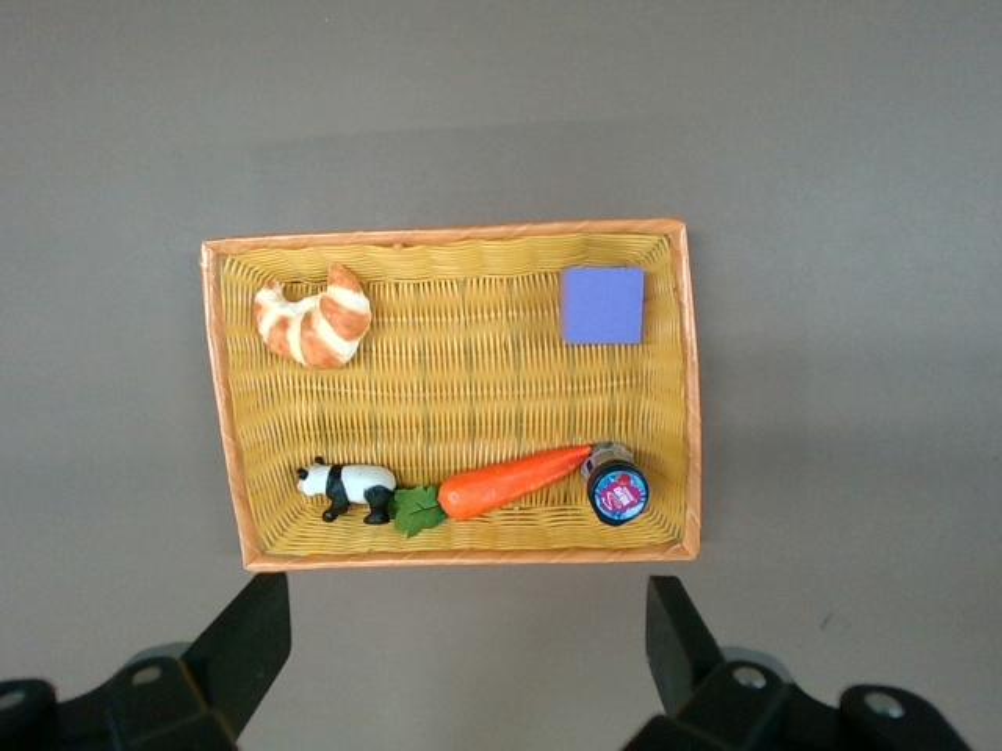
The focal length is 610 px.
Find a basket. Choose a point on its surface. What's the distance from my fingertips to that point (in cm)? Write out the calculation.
Where the fingertips would meet: at (467, 611), depth: about 16.4 cm
Basket: at (464, 379), depth: about 56.0 cm
Ahead = object depth - fingertip depth = 56.0 - 16.4 = 39.6 cm
Right of the fingertips: about -2.8 cm
Down from the fingertips: about -6.5 cm
Total distance = sqrt(ahead^2 + right^2 + down^2) = sqrt(39.6^2 + (-2.8)^2 + (-6.5)^2) = 40.2 cm
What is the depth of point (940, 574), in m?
0.577
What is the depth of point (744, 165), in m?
0.535
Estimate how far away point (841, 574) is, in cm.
58.0
